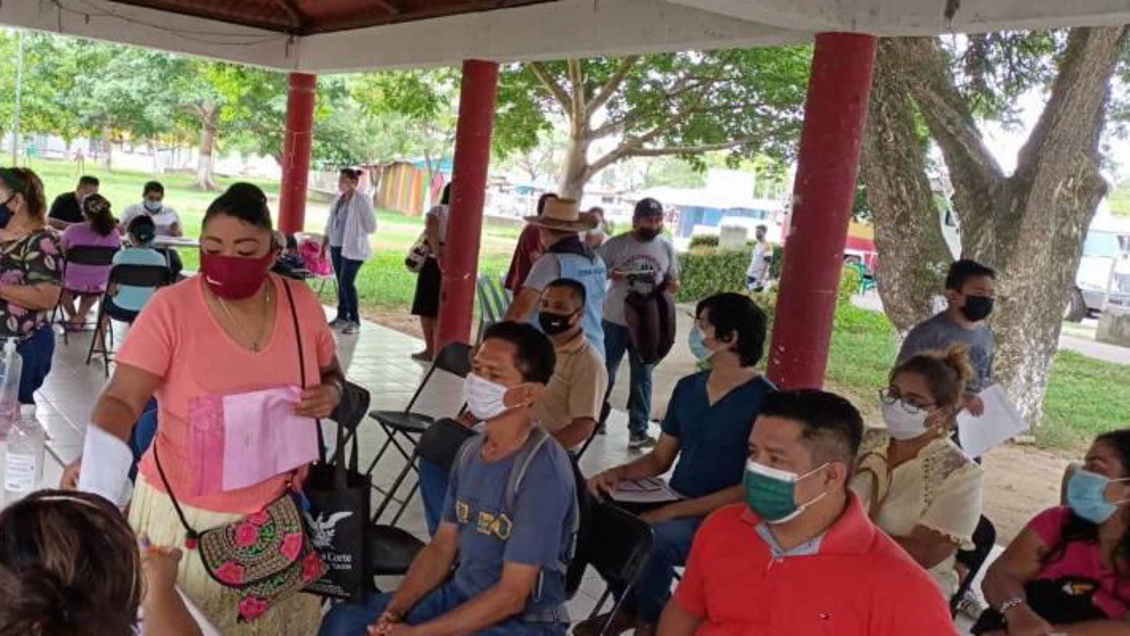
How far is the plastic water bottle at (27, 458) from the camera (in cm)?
272.5
